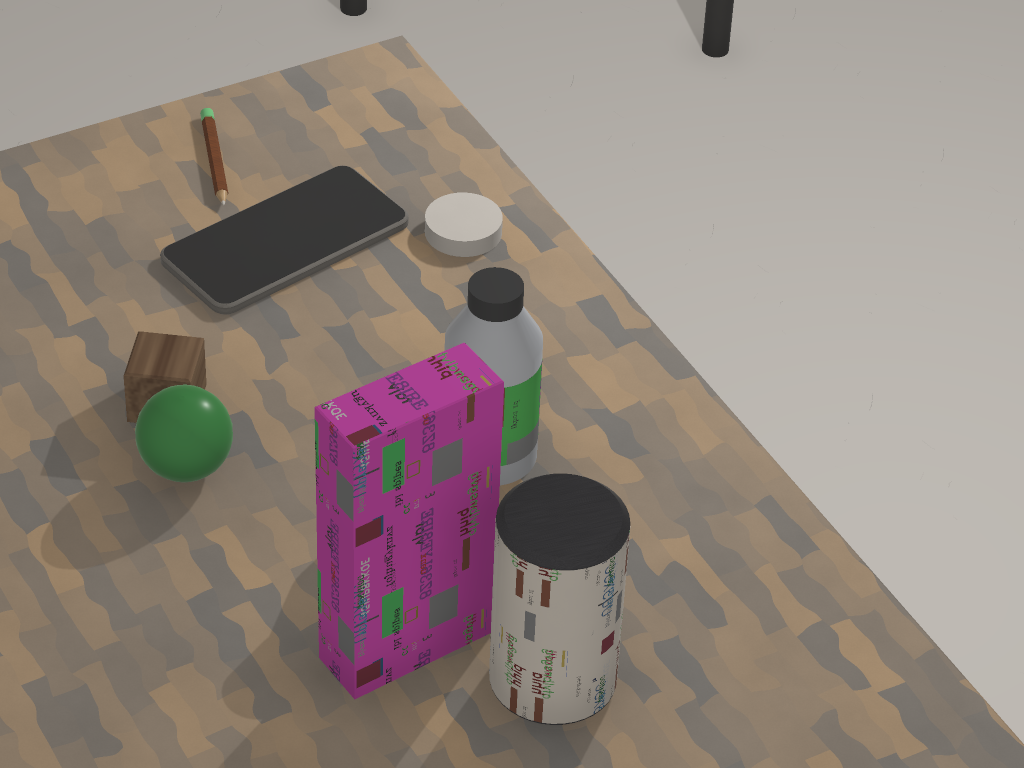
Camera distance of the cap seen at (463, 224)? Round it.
1.7m

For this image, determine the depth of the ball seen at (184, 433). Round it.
1.5m

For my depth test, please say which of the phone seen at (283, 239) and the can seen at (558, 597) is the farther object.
The phone

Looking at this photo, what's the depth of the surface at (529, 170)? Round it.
2.8m

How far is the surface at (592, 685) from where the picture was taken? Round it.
1.4m

